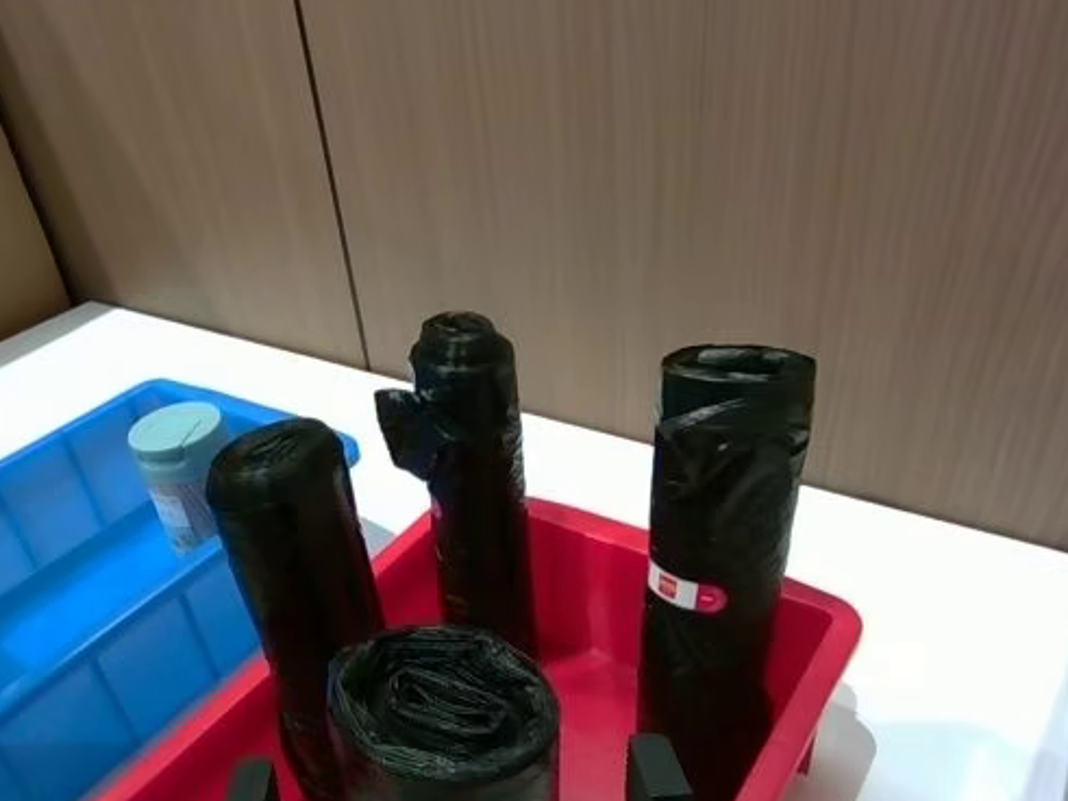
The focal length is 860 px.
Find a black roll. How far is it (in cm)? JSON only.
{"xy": [444, 715], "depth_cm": 16.8}
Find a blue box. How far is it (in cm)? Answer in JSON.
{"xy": [14, 632], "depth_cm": 45.2}
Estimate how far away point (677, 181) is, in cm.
43.1
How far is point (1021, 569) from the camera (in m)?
0.405
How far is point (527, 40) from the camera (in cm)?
44.0
